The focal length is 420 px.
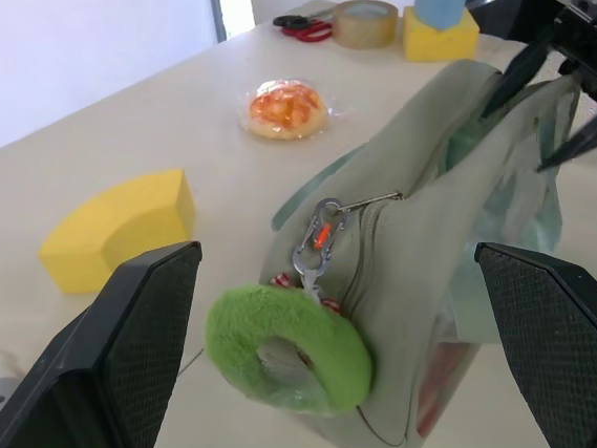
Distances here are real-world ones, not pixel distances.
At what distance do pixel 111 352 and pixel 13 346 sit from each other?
322 millimetres

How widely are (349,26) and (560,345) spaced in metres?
0.693

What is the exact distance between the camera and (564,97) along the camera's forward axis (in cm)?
21.1

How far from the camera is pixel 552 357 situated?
0.072 m

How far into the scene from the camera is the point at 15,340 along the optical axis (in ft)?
1.028

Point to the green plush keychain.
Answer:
(289, 347)

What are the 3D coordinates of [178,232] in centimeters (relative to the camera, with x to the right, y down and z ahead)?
(-10.4, 0.7, 35.9)

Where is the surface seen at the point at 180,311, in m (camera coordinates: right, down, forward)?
(-0.025, 0.018, 0.087)

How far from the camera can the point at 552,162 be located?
0.709ft

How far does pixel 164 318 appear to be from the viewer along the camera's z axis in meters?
0.077

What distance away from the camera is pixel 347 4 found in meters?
0.722

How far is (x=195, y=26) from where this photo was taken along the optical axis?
82.9 centimetres

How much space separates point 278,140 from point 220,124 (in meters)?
0.087

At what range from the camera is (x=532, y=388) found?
7.8 cm

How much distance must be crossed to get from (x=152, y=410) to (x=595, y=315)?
2.96 inches

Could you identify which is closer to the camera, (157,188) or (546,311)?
(546,311)

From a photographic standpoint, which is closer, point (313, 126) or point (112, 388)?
point (112, 388)

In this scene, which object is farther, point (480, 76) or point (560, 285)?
point (480, 76)
